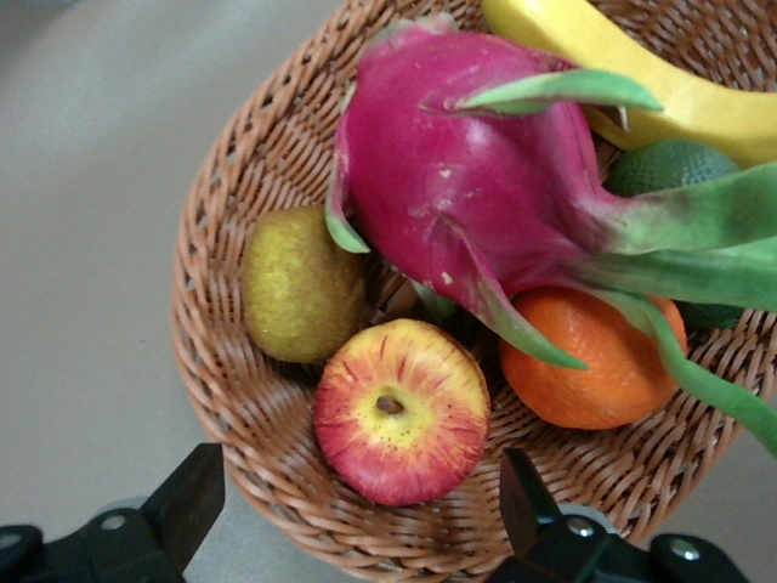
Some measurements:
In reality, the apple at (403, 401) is 6.6 centimetres wide.
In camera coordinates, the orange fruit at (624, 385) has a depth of 17.3 centimetres.
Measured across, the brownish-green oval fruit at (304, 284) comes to 5.1 centimetres.
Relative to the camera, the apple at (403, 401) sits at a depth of 17.8 centimetres.
